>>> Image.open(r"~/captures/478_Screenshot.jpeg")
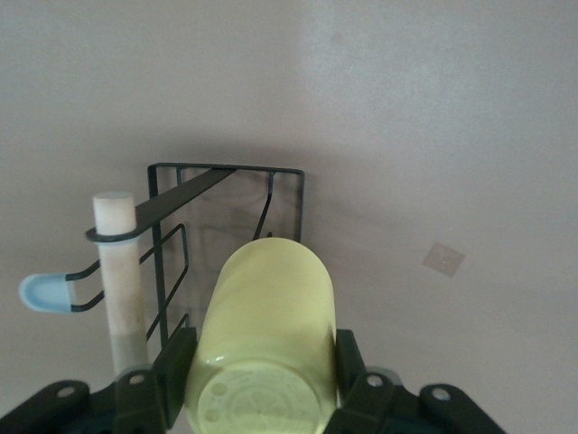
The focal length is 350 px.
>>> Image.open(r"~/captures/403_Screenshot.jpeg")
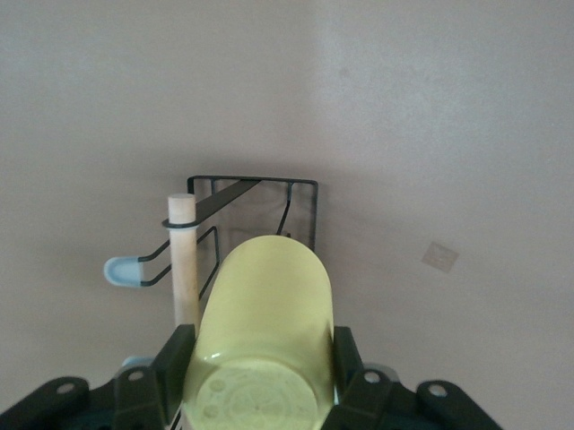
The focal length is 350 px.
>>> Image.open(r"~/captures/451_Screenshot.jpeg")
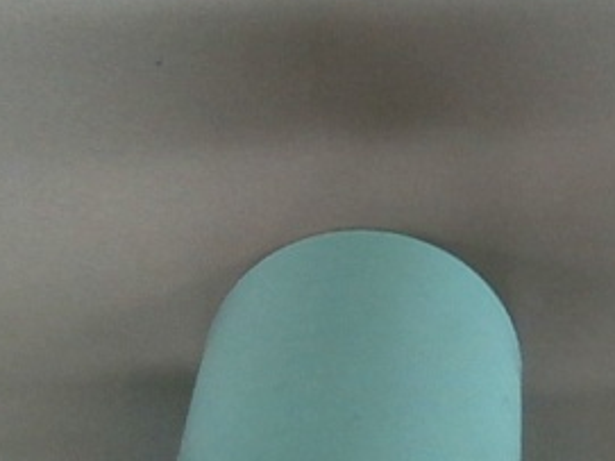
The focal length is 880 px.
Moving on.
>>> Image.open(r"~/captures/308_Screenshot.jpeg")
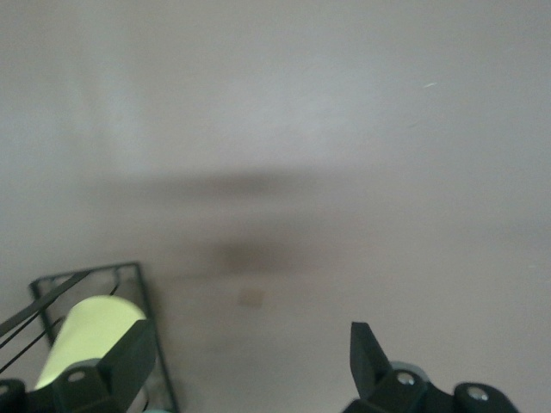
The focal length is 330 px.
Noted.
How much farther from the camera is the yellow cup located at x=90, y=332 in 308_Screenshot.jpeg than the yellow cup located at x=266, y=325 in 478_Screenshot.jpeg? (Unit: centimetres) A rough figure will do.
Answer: 17cm.
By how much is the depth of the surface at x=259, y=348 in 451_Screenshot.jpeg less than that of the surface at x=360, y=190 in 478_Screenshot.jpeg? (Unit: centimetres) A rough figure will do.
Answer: 13cm.
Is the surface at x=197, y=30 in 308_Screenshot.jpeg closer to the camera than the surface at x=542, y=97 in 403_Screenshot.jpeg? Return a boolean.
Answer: False
